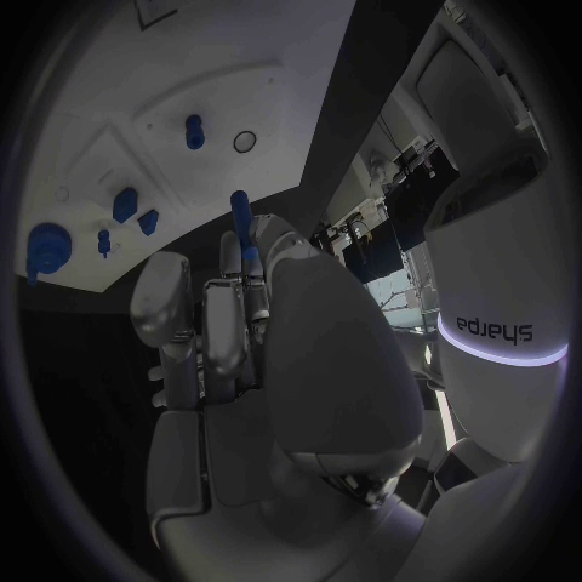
How far is pixel x=169, y=201 from me, looking through this camera? Reply in plain English.
Answer: The camera depth at pixel x=169, y=201 is 0.133 metres.
If you measured straight from pixel x=326, y=112 to pixel x=169, y=201 with a ruler, what would you get? Reply in plain English.
Answer: As the crow flies, pixel x=326, y=112 to pixel x=169, y=201 is 0.182 metres.
What's the distance to pixel x=410, y=224 from the camera position? Reply in plain English.
Answer: From the lens, pixel x=410, y=224 is about 0.876 metres away.
which is deeper pixel x=377, y=257 or pixel x=420, y=283
Reply in plain English.
Answer: From the camera's viewpoint, the farther of pixel x=377, y=257 and pixel x=420, y=283 is pixel x=420, y=283.
Between pixel x=281, y=192 and pixel x=420, y=283, how far is it? Reply in plain English.
Answer: The Euclidean distance from pixel x=420, y=283 to pixel x=281, y=192 measures 3.225 metres.
Need the closer of pixel x=281, y=192 and pixel x=161, y=229 to the camera. Reply in plain English.
Answer: The nearer to the camera, of pixel x=281, y=192 and pixel x=161, y=229, is pixel x=161, y=229.
Estimate, in the real 3D scene, the distance from pixel x=410, y=224 to pixel x=161, y=229. Reply in plain English.
Answer: The distance from pixel x=410, y=224 to pixel x=161, y=229 is 1.252 metres.
